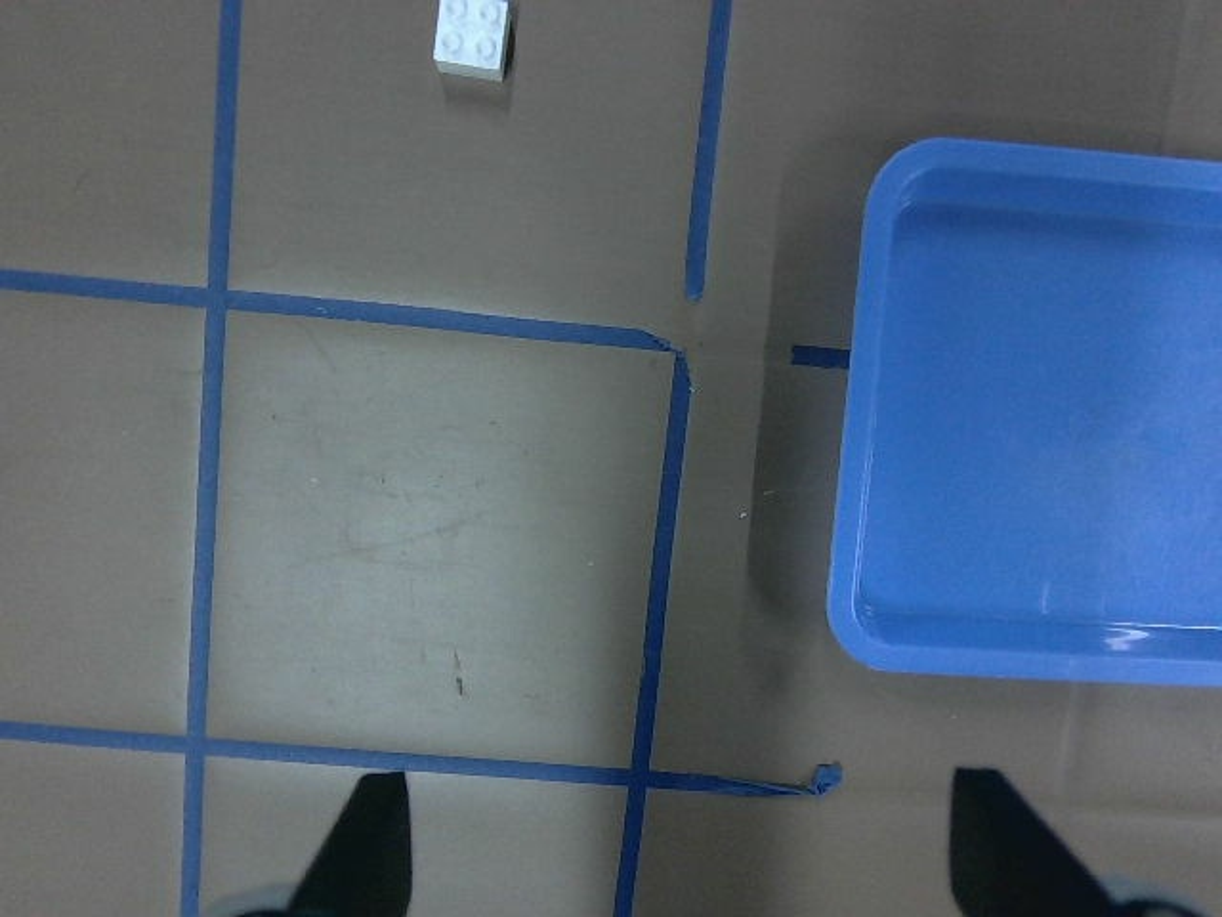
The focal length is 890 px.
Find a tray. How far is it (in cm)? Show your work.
Pixel: (1043, 409)
Edge pixels: (1022, 677), (1048, 148)
Size in the image = sqrt((1048 - 1022)**2 + (677 - 148)**2) = 530 px
Physical size ~ 26.3 cm
Depth = focal length * physical size / size in the image = 890 * 26.3 / 530 = 44.2 cm
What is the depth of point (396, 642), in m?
0.474
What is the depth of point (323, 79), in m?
0.440
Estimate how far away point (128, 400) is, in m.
0.453
